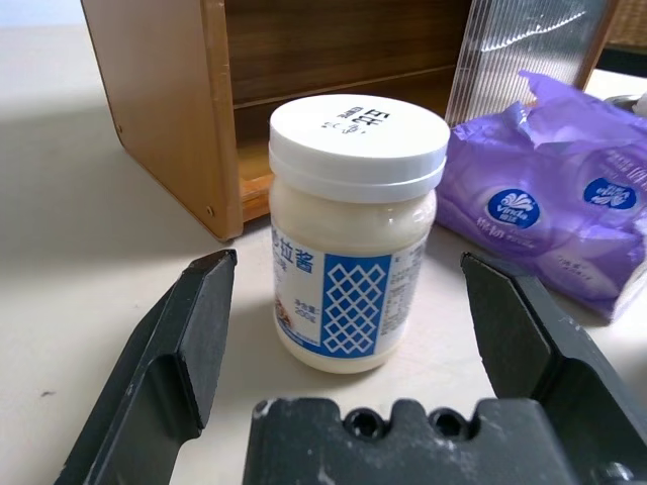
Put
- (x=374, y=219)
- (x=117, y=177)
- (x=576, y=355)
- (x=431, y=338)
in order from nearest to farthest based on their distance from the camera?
(x=576, y=355)
(x=374, y=219)
(x=431, y=338)
(x=117, y=177)

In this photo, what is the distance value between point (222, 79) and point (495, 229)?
0.502 feet

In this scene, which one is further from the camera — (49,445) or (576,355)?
(49,445)

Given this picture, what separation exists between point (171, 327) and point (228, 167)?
128 mm

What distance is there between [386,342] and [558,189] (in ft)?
0.38

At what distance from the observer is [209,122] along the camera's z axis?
0.18m

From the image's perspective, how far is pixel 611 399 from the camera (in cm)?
6.3

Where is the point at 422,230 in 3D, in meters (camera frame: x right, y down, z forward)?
(0.032, -0.004, 0.128)

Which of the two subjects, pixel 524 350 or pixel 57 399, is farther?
pixel 57 399

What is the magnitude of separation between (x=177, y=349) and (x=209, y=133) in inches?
5.27

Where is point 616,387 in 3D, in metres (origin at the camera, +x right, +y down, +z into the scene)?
(0.047, 0.023, 0.064)

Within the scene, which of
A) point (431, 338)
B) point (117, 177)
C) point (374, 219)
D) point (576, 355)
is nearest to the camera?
point (576, 355)

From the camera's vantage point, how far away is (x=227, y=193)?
0.643 feet

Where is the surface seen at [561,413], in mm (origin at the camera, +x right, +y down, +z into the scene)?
(42, 30, 70)

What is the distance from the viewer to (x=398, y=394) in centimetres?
14.7

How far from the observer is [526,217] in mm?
198

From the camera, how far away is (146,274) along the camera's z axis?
0.19 m

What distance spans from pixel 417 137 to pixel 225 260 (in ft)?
0.22

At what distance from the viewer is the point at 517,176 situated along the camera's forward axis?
7.81 inches

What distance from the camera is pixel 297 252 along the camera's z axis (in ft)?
0.42

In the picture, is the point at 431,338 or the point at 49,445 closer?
the point at 49,445

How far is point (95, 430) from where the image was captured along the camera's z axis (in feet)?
0.19

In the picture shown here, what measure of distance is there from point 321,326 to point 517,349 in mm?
72
